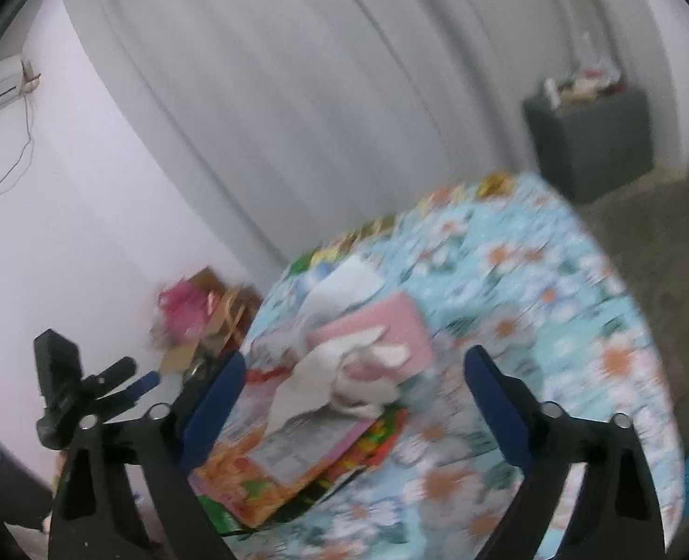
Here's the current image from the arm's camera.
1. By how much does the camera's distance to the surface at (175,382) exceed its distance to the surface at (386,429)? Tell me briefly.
39.0 in, approximately.
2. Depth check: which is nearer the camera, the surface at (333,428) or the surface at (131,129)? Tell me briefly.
the surface at (333,428)
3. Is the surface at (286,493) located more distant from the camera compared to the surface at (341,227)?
No
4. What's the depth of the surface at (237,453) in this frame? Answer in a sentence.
I'd estimate 8.2 in.
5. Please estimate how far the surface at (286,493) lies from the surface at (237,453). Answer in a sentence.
My estimate is 2.7 in.
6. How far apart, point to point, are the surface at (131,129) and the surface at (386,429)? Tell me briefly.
Roughly 51.2 in in a straight line.
